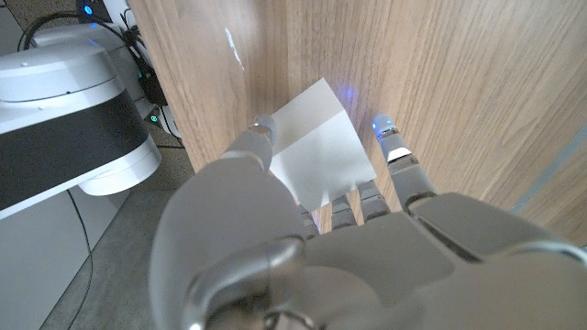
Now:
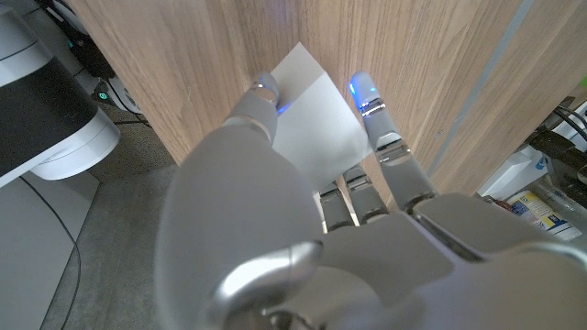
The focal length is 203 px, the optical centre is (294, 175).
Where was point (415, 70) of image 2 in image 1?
[474, 154]
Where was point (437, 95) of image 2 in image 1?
[495, 181]
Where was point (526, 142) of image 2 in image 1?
out of view
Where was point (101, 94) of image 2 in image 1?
[152, 117]
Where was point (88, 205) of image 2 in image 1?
[113, 214]
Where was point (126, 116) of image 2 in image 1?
[168, 140]
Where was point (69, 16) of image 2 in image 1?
[145, 53]
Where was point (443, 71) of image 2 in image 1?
[504, 159]
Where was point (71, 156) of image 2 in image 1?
[114, 176]
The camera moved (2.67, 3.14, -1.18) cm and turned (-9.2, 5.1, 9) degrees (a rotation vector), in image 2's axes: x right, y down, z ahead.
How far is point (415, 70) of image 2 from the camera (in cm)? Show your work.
In image 1: (474, 154)
Lens distortion: small, but non-square pixels can throw off triangulation
Depth ~ 26.9 cm
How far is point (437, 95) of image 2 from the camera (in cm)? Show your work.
In image 1: (495, 181)
Lens distortion: small, but non-square pixels can throw off triangulation
Depth ~ 31.1 cm
